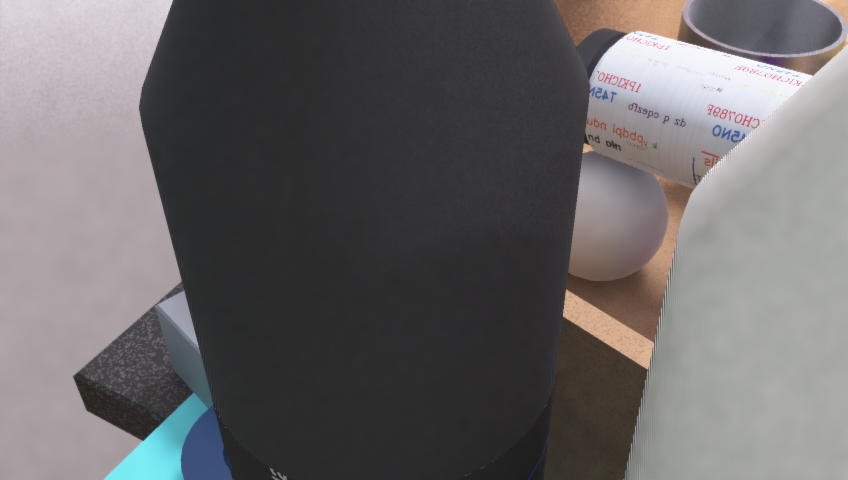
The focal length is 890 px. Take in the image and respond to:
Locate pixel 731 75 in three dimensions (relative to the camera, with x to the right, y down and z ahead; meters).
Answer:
(0.128, -0.069, 0.372)

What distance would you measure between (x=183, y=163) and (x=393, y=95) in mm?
40

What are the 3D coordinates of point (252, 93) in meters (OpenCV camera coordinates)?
(-0.027, -0.023, 0.143)

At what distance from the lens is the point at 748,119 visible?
0.360 meters

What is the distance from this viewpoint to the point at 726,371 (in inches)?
4.72

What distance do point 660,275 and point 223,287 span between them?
1.131ft

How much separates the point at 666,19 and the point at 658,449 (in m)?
0.498

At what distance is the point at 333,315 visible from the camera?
0.520ft

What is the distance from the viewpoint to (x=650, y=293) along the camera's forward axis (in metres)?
0.459

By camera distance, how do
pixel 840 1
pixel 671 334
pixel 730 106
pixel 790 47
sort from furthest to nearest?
1. pixel 840 1
2. pixel 790 47
3. pixel 730 106
4. pixel 671 334

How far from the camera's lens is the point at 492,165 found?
0.147 meters

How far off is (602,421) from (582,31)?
0.298 meters

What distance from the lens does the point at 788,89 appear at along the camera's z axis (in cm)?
35.8

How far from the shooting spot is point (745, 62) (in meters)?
0.379

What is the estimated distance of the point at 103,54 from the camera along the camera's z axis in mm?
729

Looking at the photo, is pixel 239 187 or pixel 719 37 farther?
pixel 719 37

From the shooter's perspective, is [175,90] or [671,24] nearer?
[175,90]

